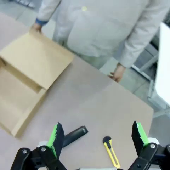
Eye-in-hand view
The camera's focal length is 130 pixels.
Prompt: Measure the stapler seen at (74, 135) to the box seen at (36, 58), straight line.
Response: Just about 30cm.

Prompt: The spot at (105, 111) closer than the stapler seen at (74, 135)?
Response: Nope

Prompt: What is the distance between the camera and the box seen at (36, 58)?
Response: Estimated at 44cm.

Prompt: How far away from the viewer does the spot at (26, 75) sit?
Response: Approximately 39cm.

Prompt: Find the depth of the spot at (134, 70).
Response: Roughly 178cm from the viewpoint.

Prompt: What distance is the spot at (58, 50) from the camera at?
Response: Close to 50cm.

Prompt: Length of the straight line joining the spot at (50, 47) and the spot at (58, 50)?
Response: Roughly 3cm.

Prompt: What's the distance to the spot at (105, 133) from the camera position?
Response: Roughly 48cm.

